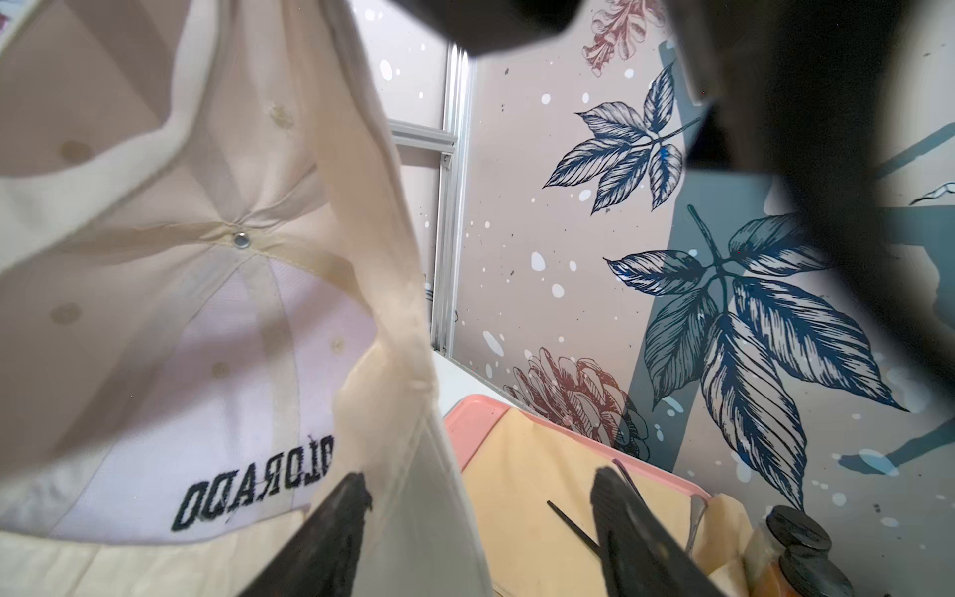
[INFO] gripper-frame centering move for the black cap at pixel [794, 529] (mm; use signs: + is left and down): (-294, 234)
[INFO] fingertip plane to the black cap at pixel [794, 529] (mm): 120
